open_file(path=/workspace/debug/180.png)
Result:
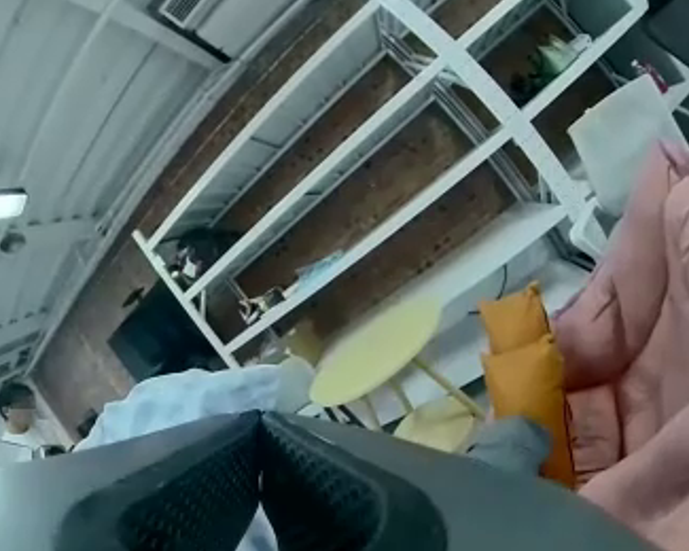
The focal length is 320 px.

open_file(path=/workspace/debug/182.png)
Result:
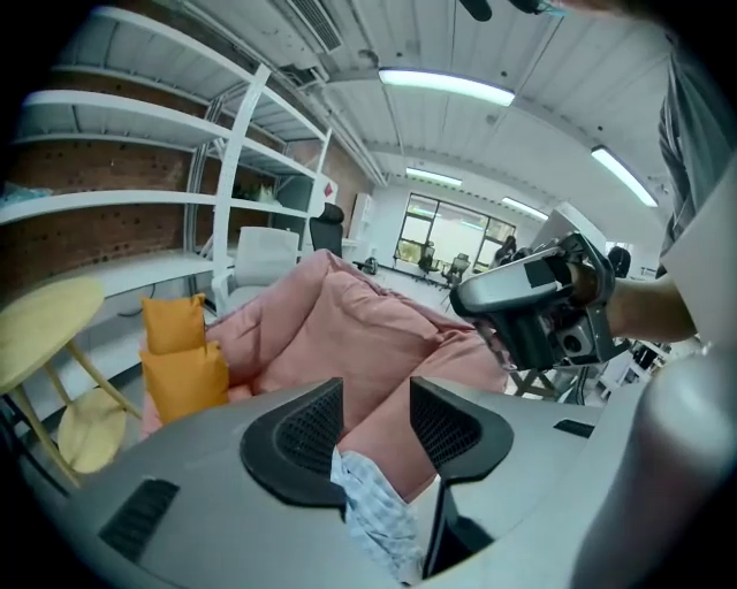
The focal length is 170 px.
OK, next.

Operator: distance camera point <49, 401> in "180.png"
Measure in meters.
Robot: 3.69
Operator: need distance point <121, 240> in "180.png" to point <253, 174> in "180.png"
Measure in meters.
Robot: 1.63
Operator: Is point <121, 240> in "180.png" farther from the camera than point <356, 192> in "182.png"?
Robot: No
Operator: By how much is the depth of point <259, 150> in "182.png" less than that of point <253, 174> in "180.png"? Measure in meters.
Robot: 1.26
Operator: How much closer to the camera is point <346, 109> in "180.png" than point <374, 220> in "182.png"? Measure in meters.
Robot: 3.25
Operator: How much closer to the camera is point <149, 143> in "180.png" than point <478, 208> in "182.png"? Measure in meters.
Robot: 2.09
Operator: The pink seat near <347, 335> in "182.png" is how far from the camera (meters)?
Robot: 0.40
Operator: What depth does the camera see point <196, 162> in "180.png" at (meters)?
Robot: 2.27
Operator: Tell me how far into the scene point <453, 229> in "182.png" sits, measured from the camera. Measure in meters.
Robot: 4.96
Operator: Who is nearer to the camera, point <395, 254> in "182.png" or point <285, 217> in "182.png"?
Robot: point <285, 217> in "182.png"
